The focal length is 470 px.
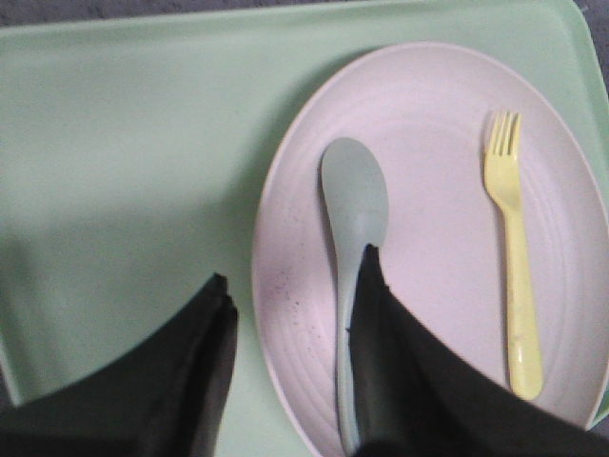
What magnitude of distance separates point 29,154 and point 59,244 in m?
0.035

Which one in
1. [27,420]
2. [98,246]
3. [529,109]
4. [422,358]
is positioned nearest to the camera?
[27,420]

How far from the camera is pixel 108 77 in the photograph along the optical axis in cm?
18.7

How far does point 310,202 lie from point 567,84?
21.7cm

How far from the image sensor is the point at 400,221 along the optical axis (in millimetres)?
238

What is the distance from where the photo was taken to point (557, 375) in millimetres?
268

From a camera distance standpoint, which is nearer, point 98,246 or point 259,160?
point 98,246

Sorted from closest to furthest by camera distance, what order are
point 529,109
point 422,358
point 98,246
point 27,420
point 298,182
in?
point 27,420 < point 422,358 < point 98,246 < point 298,182 < point 529,109

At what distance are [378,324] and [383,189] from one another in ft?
0.405

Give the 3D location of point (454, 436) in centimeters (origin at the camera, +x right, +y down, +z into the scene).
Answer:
(2.1, 3.3, 6.7)

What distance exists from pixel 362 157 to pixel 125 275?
0.377 ft

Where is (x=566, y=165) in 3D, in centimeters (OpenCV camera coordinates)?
(15.3, -2.5, 27.6)

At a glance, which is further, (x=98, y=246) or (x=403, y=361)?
(x=98, y=246)

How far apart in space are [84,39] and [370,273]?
146 millimetres

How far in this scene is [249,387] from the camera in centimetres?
20.0

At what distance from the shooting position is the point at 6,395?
161 millimetres

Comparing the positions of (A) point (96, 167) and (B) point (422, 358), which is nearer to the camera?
(B) point (422, 358)

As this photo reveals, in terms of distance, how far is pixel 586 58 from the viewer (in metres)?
0.324

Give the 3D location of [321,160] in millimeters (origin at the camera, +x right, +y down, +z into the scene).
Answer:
(7, -22, 213)

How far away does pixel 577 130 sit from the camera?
0.314 m

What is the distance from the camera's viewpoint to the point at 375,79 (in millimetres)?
220

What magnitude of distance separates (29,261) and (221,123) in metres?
0.091

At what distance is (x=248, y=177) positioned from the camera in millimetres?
208
